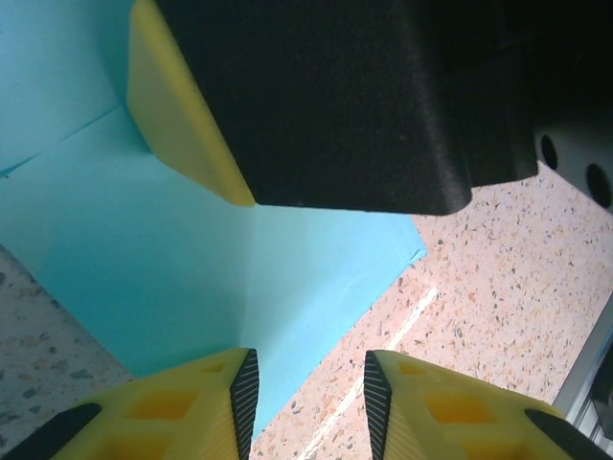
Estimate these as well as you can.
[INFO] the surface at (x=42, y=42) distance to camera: 7.8 centimetres
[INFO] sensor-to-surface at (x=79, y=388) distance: 8.7 centimetres
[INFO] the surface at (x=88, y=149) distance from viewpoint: 8.4 centimetres
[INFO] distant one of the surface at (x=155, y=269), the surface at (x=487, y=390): the surface at (x=155, y=269)
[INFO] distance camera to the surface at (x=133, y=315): 9.2 centimetres
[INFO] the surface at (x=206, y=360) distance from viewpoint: 8.0 centimetres
